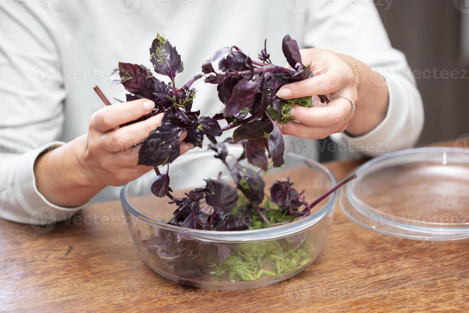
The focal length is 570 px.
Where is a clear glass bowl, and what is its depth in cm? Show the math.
Position in the image: (242, 245)
Endpoints: (130, 230), (331, 223)
Span in pixels = √((331 − 130)² + (230 − 223)²) = 201 px
True span ≈ 18.8 cm
Distance from the camera = focal length × true span / span in pixels = 570 × 18.8 / 201 = 53.3 cm
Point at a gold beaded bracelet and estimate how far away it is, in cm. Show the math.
Position in the image: (355, 68)
Endpoints: (345, 53), (359, 86)
Span in pixels = √((359 − 345)² + (86 − 53)²) = 36 px
True span ≈ 4.2 cm
Distance from the camera = focal length × true span / span in pixels = 570 × 4.2 / 36 = 66.5 cm
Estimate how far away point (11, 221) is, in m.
0.692
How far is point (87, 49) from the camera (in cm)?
83.9
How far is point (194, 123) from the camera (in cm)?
48.4
